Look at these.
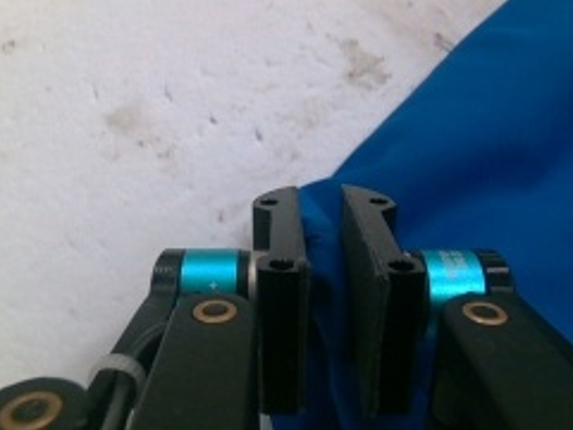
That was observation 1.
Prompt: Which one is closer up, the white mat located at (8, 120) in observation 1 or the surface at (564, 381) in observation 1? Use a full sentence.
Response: Looking at the white mat located at (8, 120) in observation 1 and the surface at (564, 381) in observation 1, what sits nearer the lens is the surface at (564, 381) in observation 1.

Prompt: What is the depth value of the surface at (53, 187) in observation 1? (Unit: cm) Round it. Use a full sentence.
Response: From where the picture was taken, the surface at (53, 187) in observation 1 is about 13 centimetres away.

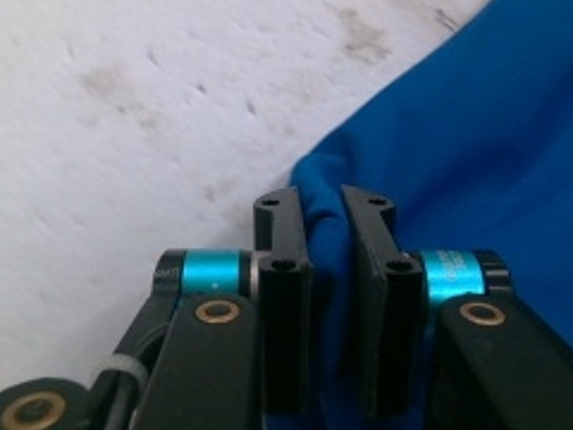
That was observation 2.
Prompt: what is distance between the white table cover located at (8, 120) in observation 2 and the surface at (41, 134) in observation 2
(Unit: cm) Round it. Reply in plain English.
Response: Straight-line distance, the white table cover located at (8, 120) in observation 2 to the surface at (41, 134) in observation 2: 1 centimetre.

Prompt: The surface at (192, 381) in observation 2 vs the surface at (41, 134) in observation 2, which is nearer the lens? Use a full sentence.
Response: For the surface at (192, 381) in observation 2 versus the surface at (41, 134) in observation 2, closer to the camera is the surface at (192, 381) in observation 2.

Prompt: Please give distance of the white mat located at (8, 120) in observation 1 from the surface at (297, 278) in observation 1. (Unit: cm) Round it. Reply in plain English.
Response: Straight-line distance, the white mat located at (8, 120) in observation 1 to the surface at (297, 278) in observation 1: 11 centimetres.

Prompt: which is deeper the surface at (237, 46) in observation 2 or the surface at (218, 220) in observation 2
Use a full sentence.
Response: Seen from the camera, of the surface at (237, 46) in observation 2 and the surface at (218, 220) in observation 2 the further one is the surface at (237, 46) in observation 2.

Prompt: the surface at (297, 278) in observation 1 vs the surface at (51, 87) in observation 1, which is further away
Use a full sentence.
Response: Between the surface at (297, 278) in observation 1 and the surface at (51, 87) in observation 1, the greater distance from the camera belongs to the surface at (51, 87) in observation 1.

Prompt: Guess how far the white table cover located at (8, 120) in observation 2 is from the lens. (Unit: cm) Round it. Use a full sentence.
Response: The camera is separated from the white table cover located at (8, 120) in observation 2 by 12 centimetres.

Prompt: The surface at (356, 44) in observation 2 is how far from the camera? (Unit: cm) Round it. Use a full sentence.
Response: Relative to the camera, the surface at (356, 44) in observation 2 sits at a depth of 15 centimetres.

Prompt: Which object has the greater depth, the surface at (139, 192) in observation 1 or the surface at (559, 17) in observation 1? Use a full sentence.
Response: Given the surface at (139, 192) in observation 1 and the surface at (559, 17) in observation 1, the farther one from the lens is the surface at (559, 17) in observation 1.

